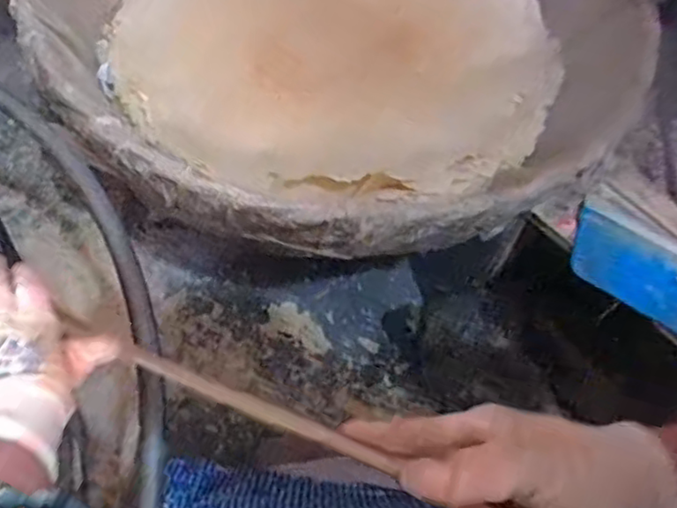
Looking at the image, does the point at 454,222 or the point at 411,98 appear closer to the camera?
the point at 454,222

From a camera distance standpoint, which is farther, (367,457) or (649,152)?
(649,152)

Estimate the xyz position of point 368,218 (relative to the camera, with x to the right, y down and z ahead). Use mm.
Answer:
(26, -34, 615)

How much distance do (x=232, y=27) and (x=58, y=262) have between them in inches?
18.91

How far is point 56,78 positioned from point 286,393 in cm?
56.7

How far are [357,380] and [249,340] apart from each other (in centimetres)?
17.1

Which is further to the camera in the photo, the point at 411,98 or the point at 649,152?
the point at 649,152

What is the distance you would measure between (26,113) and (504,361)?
2.472 feet

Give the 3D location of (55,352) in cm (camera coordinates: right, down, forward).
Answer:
(-17.3, 6.1, 38.7)

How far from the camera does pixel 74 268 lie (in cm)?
103.6

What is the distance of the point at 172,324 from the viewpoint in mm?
1014

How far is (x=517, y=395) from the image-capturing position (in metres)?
1.037

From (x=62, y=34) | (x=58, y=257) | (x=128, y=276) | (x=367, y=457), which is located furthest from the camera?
(x=58, y=257)

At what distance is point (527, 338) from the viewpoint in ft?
3.274

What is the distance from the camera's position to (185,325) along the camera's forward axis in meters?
1.018

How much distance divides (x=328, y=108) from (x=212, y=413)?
0.467 m

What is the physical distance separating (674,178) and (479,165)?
616 millimetres

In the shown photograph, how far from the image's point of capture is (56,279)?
1019 millimetres

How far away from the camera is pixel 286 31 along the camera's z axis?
91.8cm

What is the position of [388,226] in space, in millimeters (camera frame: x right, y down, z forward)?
(44, -27, 624)

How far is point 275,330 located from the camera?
102.9 cm

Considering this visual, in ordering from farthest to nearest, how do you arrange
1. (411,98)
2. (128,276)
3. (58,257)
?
(58,257), (411,98), (128,276)

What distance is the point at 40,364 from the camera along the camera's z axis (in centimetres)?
37.0
